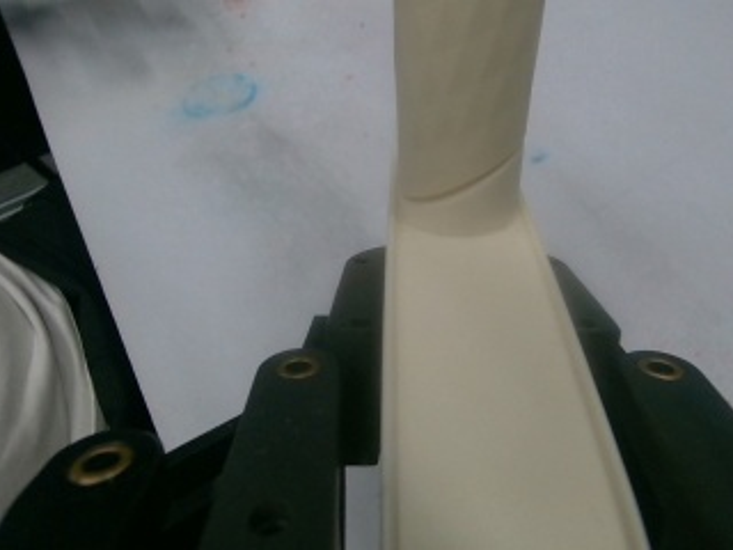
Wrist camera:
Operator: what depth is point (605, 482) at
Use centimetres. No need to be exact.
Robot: Somewhere near 6 centimetres.
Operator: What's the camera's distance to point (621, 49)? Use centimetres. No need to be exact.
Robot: Somewhere near 31 centimetres.
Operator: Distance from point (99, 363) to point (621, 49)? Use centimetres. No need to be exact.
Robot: The distance is about 37 centimetres.
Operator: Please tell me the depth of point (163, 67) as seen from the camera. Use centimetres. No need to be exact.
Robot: 36 centimetres.
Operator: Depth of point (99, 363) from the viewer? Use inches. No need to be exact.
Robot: Roughly 12 inches.
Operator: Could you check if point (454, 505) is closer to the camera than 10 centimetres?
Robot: yes
